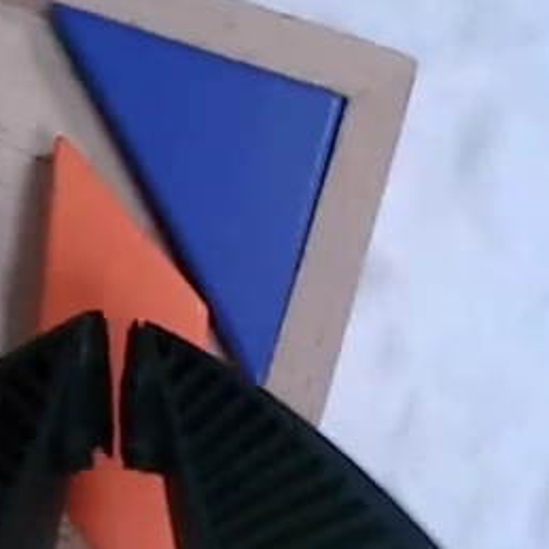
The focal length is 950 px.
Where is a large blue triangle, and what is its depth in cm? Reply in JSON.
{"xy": [225, 140], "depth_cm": 14.6}
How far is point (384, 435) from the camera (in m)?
0.144
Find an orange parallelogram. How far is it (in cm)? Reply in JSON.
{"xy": [102, 263], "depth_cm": 14.3}
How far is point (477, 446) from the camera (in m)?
0.145
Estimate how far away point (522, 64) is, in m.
0.159
